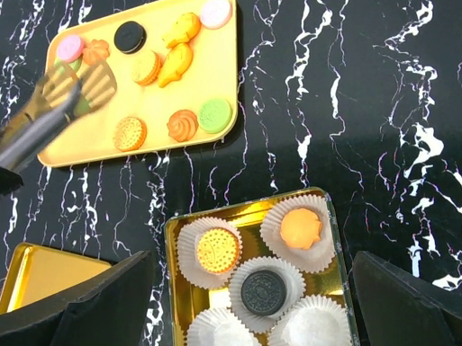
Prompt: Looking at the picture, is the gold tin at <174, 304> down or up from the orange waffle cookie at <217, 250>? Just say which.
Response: down

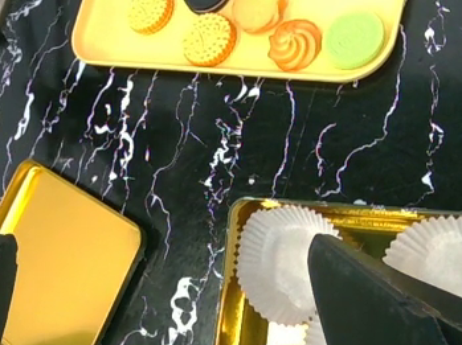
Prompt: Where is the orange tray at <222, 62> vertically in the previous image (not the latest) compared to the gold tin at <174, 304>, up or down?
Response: up

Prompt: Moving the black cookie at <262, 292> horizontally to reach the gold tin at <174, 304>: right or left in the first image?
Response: left

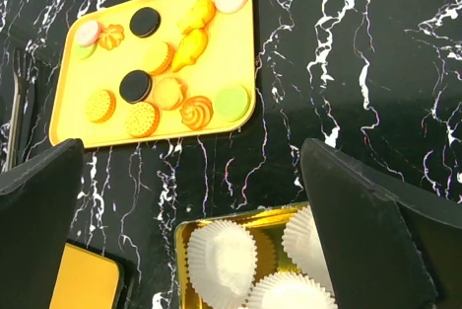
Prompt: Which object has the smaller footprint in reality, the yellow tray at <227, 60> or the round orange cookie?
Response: the round orange cookie

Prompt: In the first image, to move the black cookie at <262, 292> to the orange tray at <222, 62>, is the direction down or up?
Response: up

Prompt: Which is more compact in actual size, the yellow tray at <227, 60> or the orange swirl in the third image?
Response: the orange swirl

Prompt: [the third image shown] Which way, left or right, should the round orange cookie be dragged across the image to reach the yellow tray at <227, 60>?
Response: right

